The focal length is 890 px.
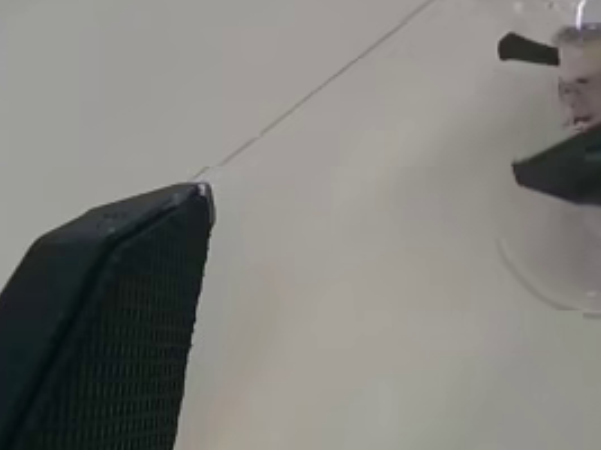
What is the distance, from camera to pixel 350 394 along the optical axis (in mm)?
254

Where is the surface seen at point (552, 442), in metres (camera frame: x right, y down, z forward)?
(0.065, 0.056, 0.227)

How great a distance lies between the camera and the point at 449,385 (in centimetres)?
24.6

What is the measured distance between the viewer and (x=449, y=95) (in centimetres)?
32.2

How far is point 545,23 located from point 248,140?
169 millimetres

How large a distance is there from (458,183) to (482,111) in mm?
35

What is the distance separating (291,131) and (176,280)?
0.795 ft

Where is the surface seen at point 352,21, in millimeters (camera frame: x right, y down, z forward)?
(22, -86, 369)

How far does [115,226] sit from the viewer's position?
3.37 inches

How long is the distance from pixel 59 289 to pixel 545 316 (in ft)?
0.650

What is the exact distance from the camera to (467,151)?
0.985 ft

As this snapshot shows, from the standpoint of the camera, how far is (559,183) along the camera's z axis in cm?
20.6

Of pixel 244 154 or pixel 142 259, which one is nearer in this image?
pixel 142 259

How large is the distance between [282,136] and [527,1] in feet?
0.530

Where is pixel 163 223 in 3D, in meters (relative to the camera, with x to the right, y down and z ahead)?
(-0.013, 0.000, 0.090)

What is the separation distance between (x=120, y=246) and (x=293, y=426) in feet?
0.590

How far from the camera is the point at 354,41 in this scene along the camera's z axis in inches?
14.12

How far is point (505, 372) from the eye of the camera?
0.244m

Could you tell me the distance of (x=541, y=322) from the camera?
250 mm
